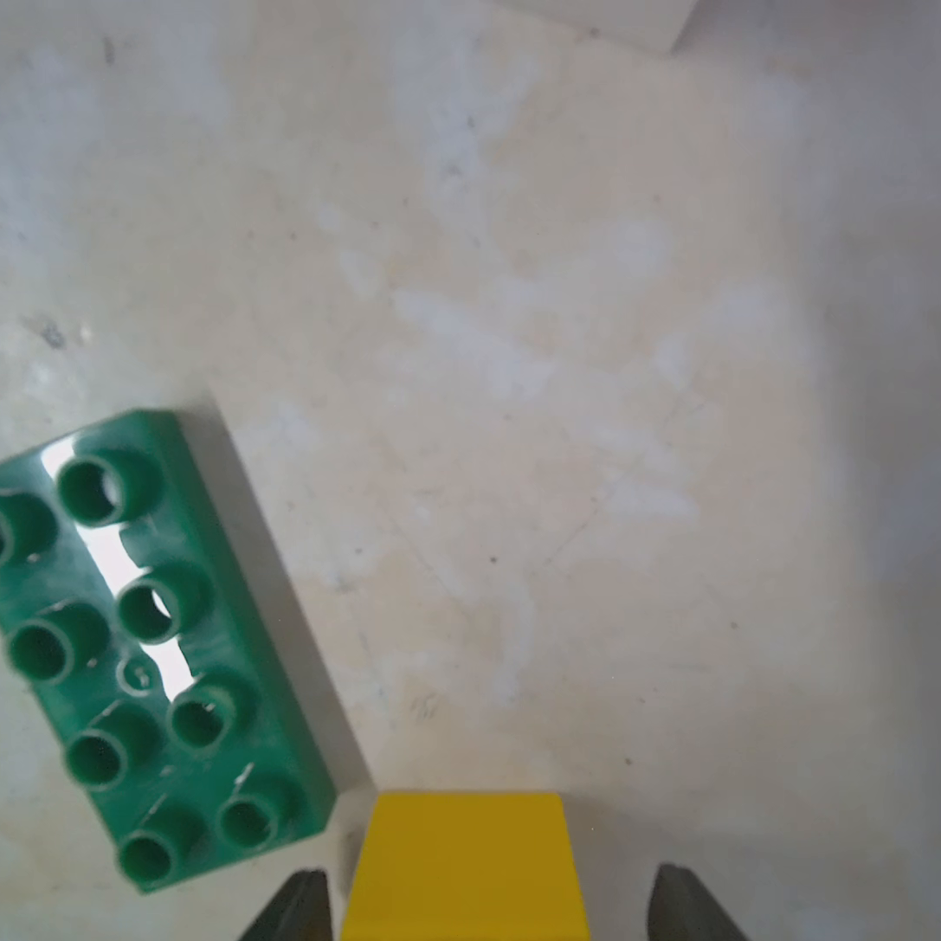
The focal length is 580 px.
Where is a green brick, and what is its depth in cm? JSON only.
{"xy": [82, 531], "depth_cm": 8.1}
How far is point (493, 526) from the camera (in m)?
0.090
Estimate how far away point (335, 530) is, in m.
0.090
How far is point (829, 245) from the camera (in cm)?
8.3
